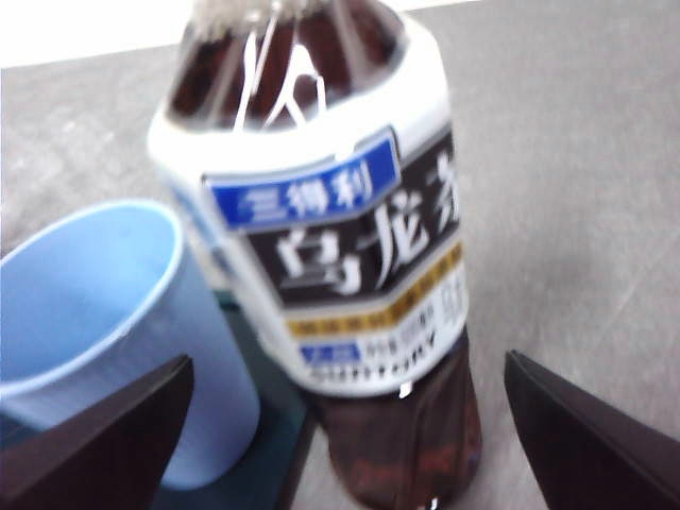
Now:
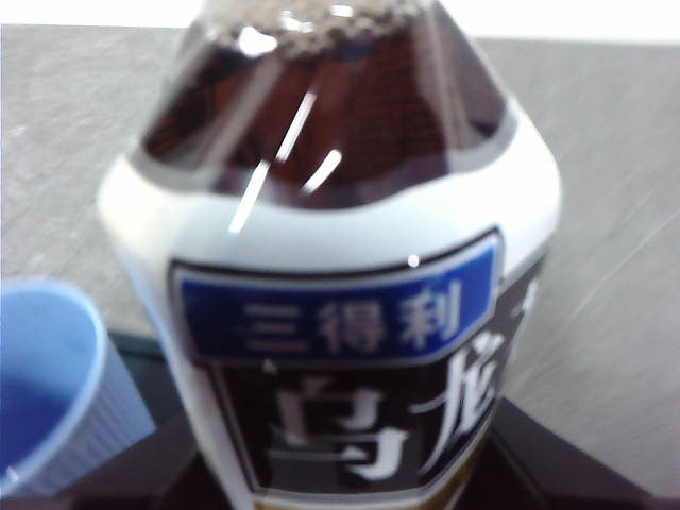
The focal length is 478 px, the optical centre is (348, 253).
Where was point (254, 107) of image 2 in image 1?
moved
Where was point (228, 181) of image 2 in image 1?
moved
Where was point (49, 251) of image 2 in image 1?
hidden
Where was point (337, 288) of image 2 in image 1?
moved
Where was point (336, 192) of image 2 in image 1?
moved
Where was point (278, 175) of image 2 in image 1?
moved
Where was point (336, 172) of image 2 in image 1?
moved
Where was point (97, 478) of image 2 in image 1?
on the gripper
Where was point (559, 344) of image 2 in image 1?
[654, 262]
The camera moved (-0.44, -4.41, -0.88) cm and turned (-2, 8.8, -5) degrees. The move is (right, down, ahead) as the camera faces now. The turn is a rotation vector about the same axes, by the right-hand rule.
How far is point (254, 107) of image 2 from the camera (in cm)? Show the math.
Same point in image 1: it moved, so can't triangulate
Estimated depth: about 8.2 cm
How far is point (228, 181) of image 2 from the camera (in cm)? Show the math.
Same point in image 1: it moved, so can't triangulate
Estimated depth: about 7.5 cm
